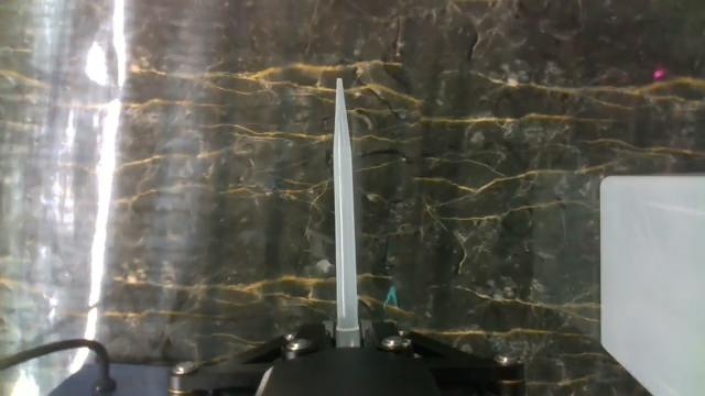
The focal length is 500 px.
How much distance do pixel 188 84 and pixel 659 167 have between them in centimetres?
32.2

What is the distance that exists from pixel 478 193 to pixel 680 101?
0.144 meters

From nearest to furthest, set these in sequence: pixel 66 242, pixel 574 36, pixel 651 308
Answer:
1. pixel 651 308
2. pixel 574 36
3. pixel 66 242

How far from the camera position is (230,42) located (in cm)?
33.8

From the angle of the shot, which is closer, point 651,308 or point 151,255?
point 651,308

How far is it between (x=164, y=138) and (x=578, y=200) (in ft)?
0.937

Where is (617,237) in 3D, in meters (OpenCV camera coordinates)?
(0.163, 0.027, 0.311)

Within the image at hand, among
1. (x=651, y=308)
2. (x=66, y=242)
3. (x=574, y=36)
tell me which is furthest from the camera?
(x=66, y=242)

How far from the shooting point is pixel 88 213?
350 mm

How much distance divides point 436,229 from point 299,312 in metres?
0.113

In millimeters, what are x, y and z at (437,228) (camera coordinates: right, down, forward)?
(56, 24, 341)

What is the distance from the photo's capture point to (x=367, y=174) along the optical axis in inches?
13.43

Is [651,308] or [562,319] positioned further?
[562,319]

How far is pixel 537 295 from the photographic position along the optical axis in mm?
342

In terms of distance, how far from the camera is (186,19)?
0.338 m

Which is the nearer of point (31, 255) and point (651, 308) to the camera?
point (651, 308)

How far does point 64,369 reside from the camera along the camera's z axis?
359 millimetres

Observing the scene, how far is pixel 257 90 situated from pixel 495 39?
0.536 ft

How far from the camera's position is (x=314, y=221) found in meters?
0.344

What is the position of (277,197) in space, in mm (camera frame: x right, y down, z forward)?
(-55, 3, 344)

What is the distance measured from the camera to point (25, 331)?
0.358 m

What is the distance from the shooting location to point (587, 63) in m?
0.331

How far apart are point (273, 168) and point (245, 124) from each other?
0.118 ft
